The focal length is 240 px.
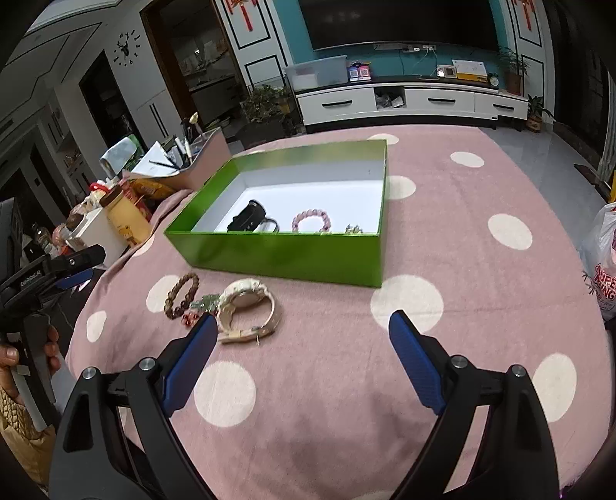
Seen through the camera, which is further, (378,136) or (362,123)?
(362,123)

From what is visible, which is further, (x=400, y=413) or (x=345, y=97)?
(x=345, y=97)

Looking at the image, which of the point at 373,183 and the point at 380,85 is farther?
the point at 380,85

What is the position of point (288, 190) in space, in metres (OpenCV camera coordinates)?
(-0.028, -0.104, 0.404)

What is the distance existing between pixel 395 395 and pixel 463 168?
0.38m

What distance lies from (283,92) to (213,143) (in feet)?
5.09

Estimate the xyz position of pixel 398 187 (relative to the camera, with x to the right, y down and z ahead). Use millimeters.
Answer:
(145, -97, 339)

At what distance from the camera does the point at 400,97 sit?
147.4 centimetres

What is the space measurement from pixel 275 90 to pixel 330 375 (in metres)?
2.10

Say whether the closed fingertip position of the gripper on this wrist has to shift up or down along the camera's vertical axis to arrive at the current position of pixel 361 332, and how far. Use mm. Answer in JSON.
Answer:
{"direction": "down", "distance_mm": 39}

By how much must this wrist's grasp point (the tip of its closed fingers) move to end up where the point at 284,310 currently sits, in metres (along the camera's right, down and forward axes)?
(-0.022, 0.027, 0.113)

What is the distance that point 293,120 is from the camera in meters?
1.86

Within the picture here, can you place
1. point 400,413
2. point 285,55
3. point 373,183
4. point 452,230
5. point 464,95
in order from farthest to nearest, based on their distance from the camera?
1. point 285,55
2. point 464,95
3. point 373,183
4. point 452,230
5. point 400,413

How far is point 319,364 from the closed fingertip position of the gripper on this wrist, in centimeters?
9.2

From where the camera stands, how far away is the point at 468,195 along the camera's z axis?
0.944 feet

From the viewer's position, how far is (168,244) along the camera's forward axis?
1.314ft

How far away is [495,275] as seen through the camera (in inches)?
7.66

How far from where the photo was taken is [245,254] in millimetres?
257

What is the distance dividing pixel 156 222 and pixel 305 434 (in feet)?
1.66

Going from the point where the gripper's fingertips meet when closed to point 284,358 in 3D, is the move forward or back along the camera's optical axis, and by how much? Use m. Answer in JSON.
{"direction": "forward", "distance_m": 0.075}

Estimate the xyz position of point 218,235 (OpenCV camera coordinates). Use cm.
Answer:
(-9.1, -1.6, 24.1)

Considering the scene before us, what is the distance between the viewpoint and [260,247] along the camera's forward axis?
236mm

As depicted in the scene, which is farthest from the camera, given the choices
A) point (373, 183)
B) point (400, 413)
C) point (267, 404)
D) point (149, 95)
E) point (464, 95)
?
point (149, 95)

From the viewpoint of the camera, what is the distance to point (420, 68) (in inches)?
54.61

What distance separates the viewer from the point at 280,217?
0.35 metres

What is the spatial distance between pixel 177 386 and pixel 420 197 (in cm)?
34.9

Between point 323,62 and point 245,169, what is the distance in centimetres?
155.9
